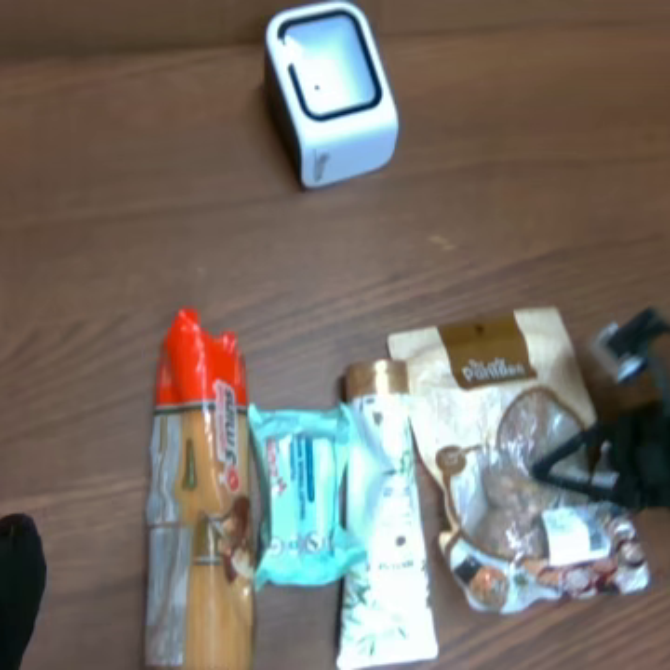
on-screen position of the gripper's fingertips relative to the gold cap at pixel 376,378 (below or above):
Below.
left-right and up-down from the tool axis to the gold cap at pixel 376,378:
Right: 1.7cm, then down: 15.1cm.
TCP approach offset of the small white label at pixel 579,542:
28.6cm.
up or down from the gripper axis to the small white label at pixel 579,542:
Down.
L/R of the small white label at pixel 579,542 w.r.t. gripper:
Right.
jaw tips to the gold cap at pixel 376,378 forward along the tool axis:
31.5cm.
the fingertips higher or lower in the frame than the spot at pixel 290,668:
Higher.
